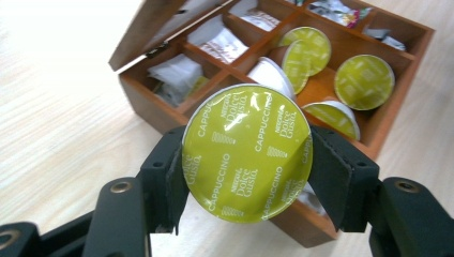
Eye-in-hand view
Query: What is the distance between the camera and the yellow Dolce Gusto capsule @ (247, 139) in centimeters? Digits only.
Result: 8.4
Query: Planning a pinch grasp: is the yellow Dolce Gusto capsule @ (247, 139) narrower than the 3 centimeters finger gap?
Result: No.
Query: Estimate the camera's range to the box. [centimeters] Digits only.
Result: 12.0
